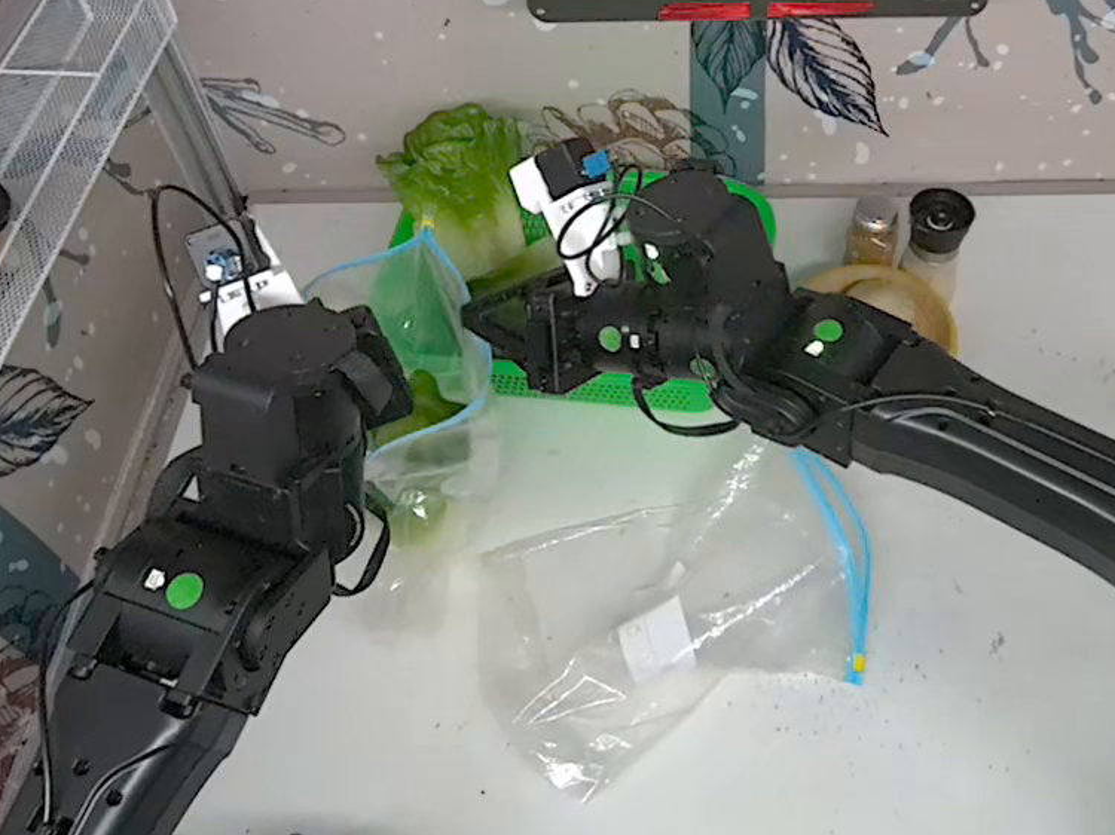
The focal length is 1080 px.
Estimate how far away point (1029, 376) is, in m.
1.071
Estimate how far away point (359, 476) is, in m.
0.546
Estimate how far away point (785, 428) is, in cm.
56.2
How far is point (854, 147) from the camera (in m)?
1.256
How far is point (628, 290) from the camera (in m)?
0.655
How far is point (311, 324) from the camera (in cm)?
50.4
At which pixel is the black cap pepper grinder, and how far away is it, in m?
(943, 216), 1.054 m
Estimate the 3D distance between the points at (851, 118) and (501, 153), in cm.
41.2
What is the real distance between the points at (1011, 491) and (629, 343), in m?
0.232
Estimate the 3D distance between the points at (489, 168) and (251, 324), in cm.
56.7
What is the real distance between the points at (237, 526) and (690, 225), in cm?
26.1
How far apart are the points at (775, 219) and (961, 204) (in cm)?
18.3
